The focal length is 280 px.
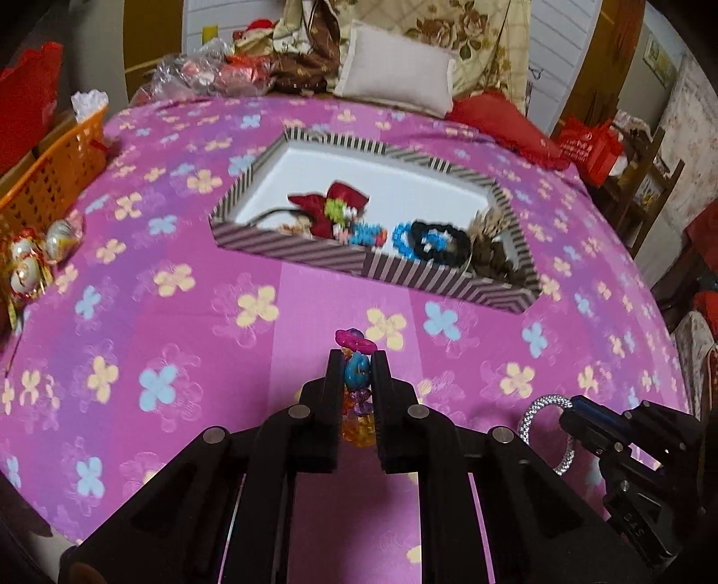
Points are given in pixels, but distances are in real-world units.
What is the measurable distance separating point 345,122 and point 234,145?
23.1cm

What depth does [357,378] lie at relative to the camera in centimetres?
11.8

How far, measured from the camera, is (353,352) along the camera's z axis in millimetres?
130

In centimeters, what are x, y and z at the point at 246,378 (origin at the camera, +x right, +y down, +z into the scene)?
(-7.8, 6.1, 18.2)

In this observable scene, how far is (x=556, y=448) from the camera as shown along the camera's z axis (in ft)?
0.576

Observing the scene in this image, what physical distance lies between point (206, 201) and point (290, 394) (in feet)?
0.806

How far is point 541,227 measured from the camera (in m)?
0.388

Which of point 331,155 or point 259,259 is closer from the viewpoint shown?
point 259,259

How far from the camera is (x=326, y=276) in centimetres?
24.7

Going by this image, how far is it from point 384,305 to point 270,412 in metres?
0.130

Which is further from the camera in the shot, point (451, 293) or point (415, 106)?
point (415, 106)

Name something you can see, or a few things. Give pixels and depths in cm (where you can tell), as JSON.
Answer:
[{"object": "striped box", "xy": [287, 247], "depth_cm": 23.2}, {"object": "red bow", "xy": [347, 194], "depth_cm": 28.2}, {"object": "colourful beaded bracelet", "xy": [358, 369]}]

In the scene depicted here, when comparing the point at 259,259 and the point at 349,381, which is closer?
the point at 349,381

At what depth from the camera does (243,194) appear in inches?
10.67

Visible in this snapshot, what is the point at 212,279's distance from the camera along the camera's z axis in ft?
0.737

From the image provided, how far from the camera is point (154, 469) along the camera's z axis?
12.5cm

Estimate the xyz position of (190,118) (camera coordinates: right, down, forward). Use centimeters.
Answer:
(-36.6, -39.0, 44.5)

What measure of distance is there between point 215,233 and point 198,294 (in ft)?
0.195
